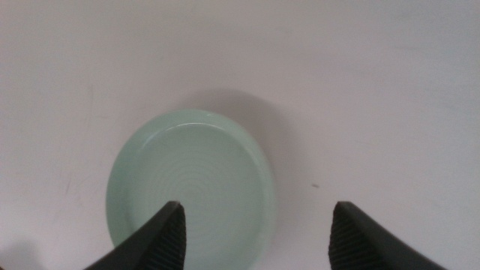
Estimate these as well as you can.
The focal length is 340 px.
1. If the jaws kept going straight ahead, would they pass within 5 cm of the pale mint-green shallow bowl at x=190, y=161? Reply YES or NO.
NO.
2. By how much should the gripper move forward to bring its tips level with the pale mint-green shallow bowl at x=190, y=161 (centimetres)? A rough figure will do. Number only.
24
